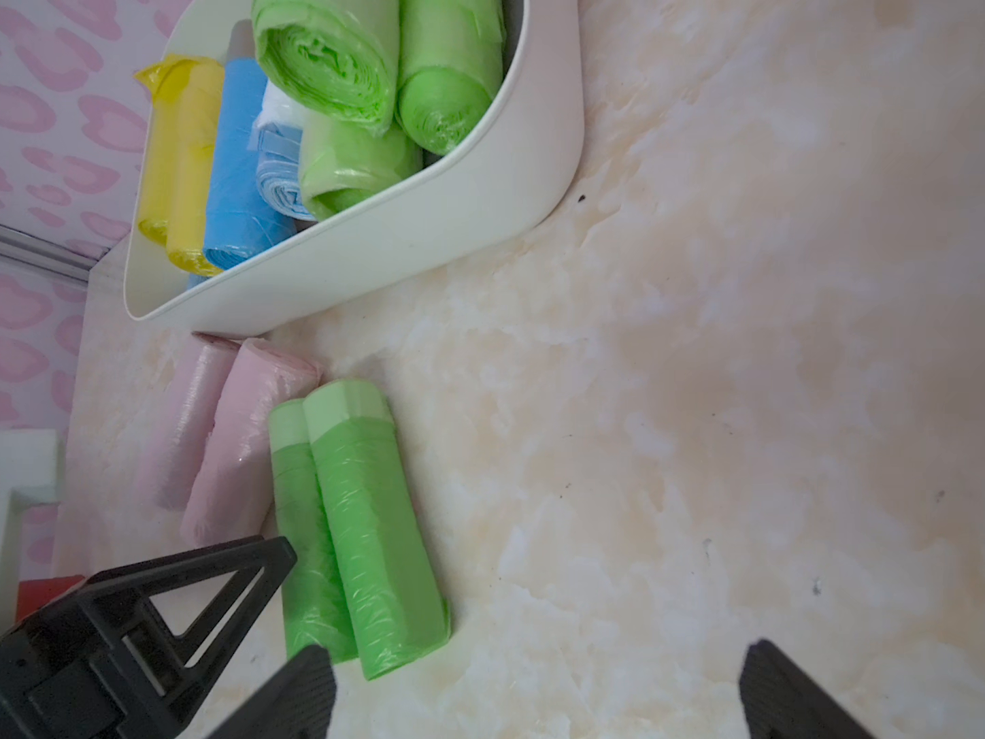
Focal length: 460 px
**Question:** With a reach of 30 cm from the fingertips, would the gripper be able to touch the longer bright green roll at column 327, row 43 without moving the arm? Answer yes or no.
**Answer:** Yes

**Question:** Say the robot moves its gripper 8 cm forward in the direction it's pointing. Would the fingertips end up past where they'd be level with the pale green roll at column 350, row 162? Answer yes or no.
**Answer:** No

**Question:** To get the longer bright green roll at column 327, row 43 to the pale green roll at column 350, row 162, which way does it have to go in the frame: down or up?
**Answer:** Down

**Question:** Which way — right or left — should the gripper move to line up with the pale green roll at column 350, row 162?
**Answer:** Left

